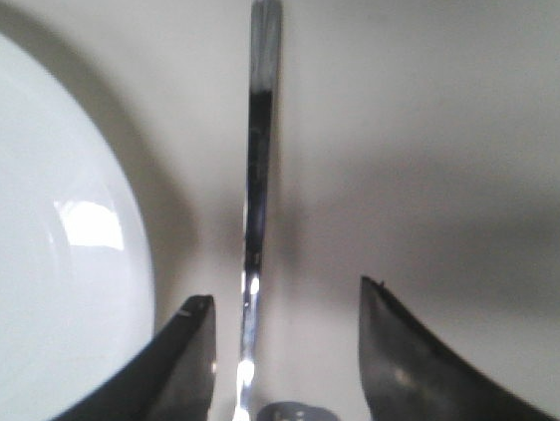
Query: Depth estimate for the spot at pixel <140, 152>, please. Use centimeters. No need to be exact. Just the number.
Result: 17
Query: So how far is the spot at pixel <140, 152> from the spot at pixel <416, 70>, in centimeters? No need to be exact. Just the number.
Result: 10
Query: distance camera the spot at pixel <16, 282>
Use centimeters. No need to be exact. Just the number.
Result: 18
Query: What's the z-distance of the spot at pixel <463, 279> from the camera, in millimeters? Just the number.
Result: 172
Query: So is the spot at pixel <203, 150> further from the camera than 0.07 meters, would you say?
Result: Yes.
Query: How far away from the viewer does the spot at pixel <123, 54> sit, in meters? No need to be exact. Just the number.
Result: 0.16
